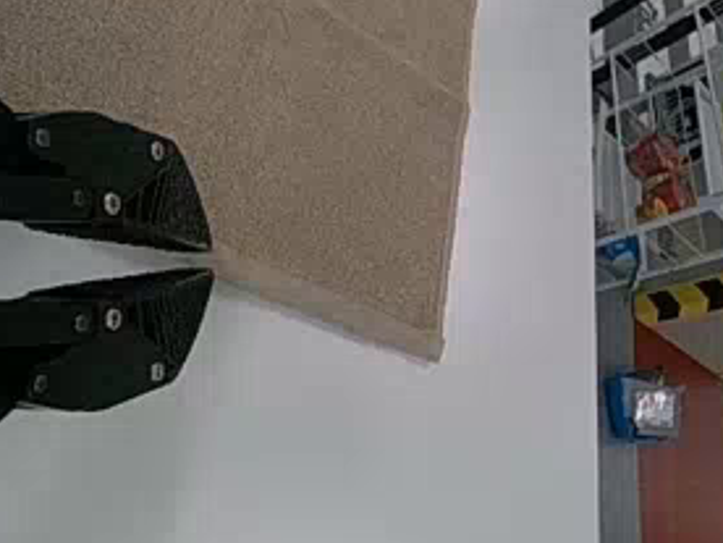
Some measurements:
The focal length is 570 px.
Q1. Of the surface at column 679, row 489 and the surface at column 200, row 478, which has the smaller depth? Answer in a sentence.
A1. That would be the surface at column 200, row 478.

Q2. Give me the range from the camera to the surface at column 79, row 510. No need to be exact. Tell me briefly.
A2. Roughly 22 cm from the viewpoint.

Q3. How far is the surface at column 155, row 6 from where the picture was taken? No need to be exact. Answer in a sentence.
A3. It's about 29 cm away.

Q4. Looking at this photo, what's the depth of the surface at column 179, row 142? No need to be exact. Answer in a sentence.
A4. It's 28 cm away.

Q5. Need depth of the surface at column 658, row 203 from the camera. No need to be exact. Answer in a sentence.
A5. That's 152 cm.

Q6. Depth of the surface at column 711, row 237 from the viewer? No need to be exact. Tell me briefly.
A6. About 184 cm.

